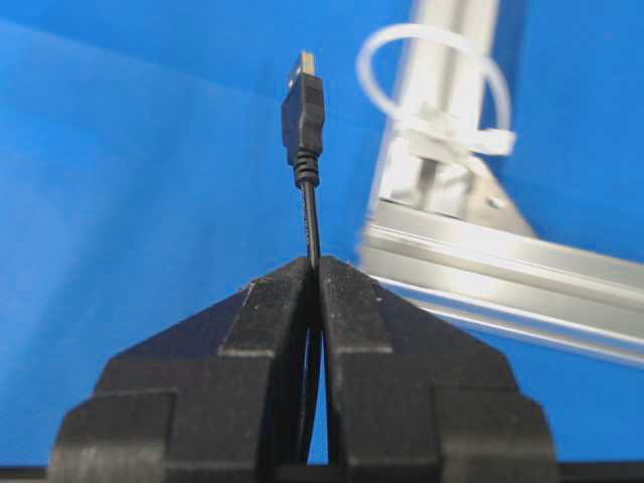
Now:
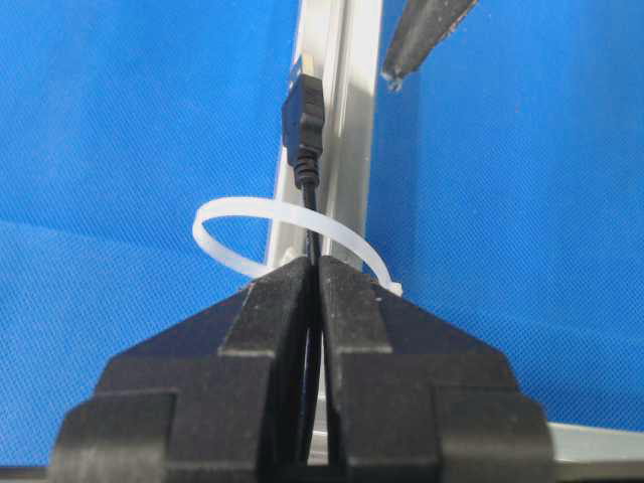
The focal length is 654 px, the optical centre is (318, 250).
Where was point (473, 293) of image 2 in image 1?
[557, 173]
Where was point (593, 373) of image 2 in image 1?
out of view
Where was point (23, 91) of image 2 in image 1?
out of view
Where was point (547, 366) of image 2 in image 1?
[616, 238]
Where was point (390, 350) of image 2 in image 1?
on the gripper
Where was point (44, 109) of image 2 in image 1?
out of view
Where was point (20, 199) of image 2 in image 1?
[189, 58]
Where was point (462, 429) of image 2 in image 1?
on the gripper
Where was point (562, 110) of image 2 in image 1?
out of view
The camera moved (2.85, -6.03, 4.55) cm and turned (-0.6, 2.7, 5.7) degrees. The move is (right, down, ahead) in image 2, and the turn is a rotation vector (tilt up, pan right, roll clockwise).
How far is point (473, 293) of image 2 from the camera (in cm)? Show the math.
In image 1: (557, 173)
Lens distortion: small
With the camera's turn undone = (557, 173) rotated by (0.6, -2.7, -5.7) degrees = (514, 146)
Shift in y = 146 - 293 = -147 px
Pixels from centre = 146 - 250 = -104 px
Depth = (focal length * move down - pixels from centre * move ahead) / shift = (654 * (-6.03) - (-104) * 4.55) / (-147) = (-3943.62 - (-473.2)) / (-147) = -3470.42 / (-147) = 23.6 cm
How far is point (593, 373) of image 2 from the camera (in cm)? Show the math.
In image 1: out of view, so can't triangulate
Depth by eye: about 23.0 cm
